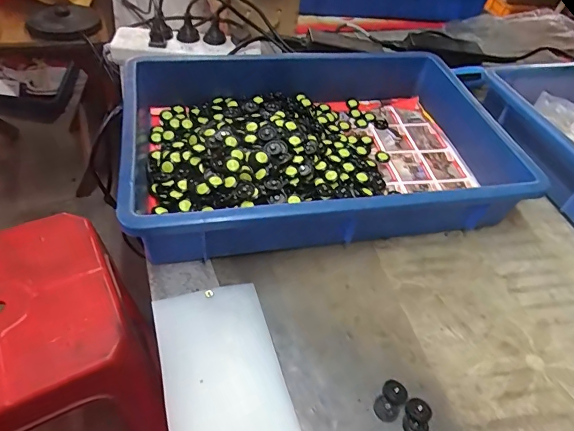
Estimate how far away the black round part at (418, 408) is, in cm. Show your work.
Endpoints: (406, 402), (431, 417)
Actual size ~ 2.3 cm
Size in pixels = sqrt((431 - 406)**2 + (417 - 402)**2) = 29 px
Focal length ~ 420 px
Depth = focal length * actual size / size in pixels = 420 * 2.3 / 29 = 33.3 cm
